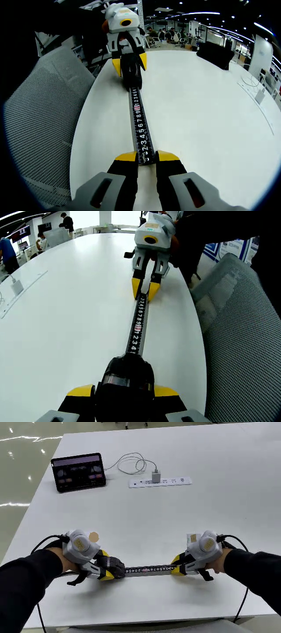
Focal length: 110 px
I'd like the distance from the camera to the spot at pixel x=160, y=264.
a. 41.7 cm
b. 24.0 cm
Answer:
b
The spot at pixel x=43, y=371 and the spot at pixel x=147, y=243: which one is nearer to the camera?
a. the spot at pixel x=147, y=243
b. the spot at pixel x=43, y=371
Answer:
b
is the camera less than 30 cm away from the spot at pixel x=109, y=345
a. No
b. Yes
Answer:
b
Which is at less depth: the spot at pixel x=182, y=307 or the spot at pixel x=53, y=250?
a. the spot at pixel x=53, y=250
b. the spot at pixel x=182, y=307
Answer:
b
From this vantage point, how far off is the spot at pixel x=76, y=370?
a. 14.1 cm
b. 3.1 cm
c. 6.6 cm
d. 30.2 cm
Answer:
a
